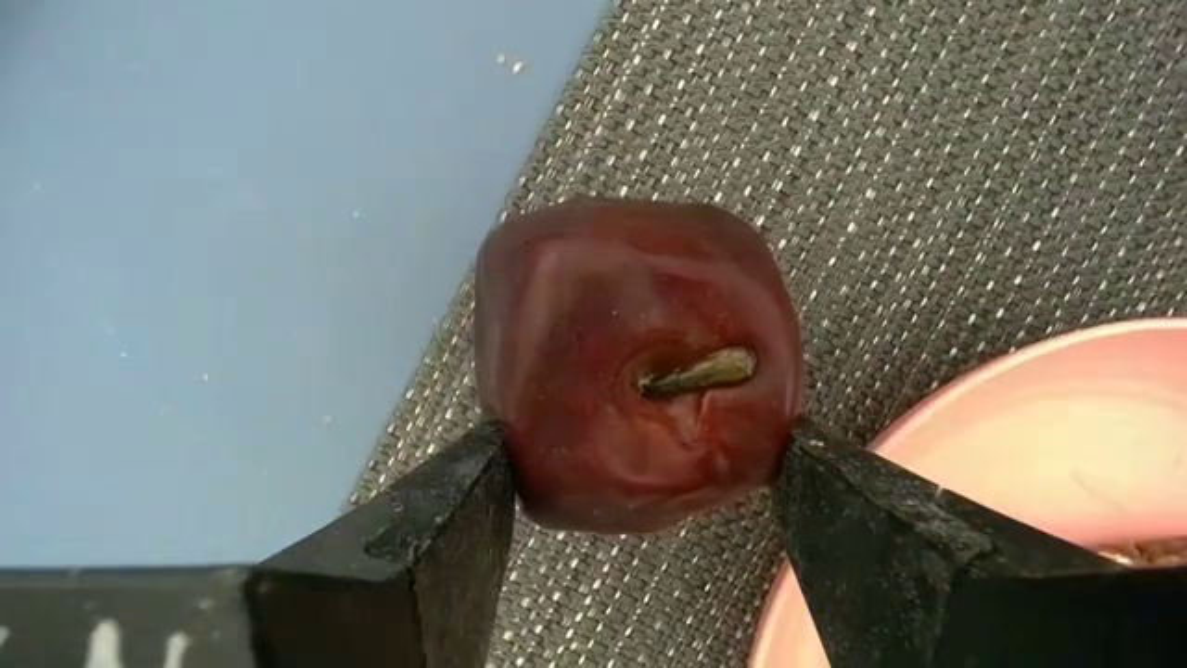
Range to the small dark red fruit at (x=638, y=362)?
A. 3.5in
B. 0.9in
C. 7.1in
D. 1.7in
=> A
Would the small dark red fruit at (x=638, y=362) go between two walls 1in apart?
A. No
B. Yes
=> A
